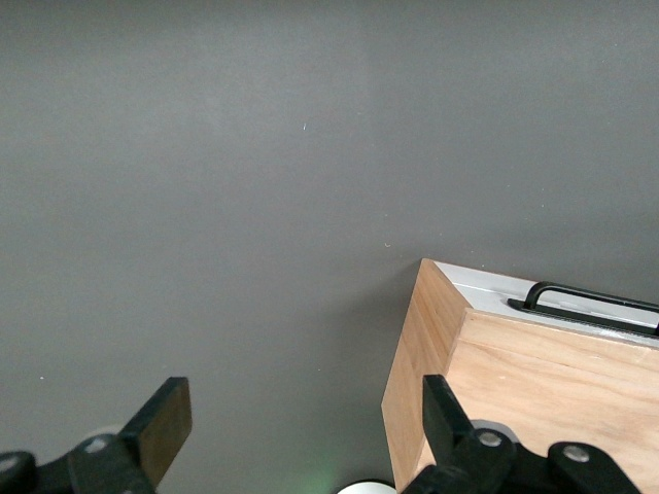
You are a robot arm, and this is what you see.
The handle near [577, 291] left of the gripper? No.
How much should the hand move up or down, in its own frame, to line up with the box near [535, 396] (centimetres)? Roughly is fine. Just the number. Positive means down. 11
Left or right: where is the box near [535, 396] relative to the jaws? right
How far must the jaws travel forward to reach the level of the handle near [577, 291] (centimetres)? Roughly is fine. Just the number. 26
